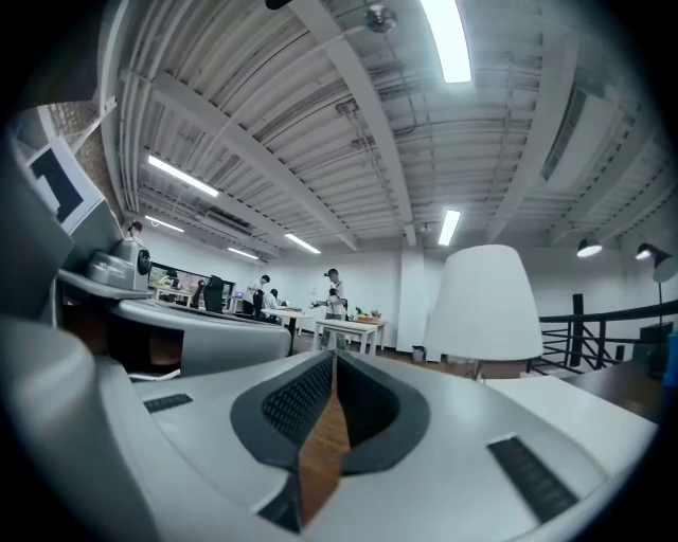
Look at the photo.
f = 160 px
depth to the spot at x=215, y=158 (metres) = 1.840
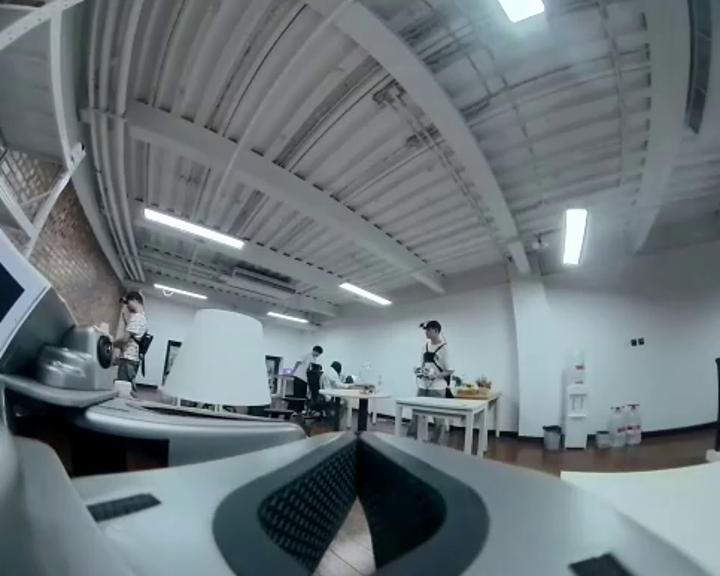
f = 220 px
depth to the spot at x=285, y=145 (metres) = 1.923
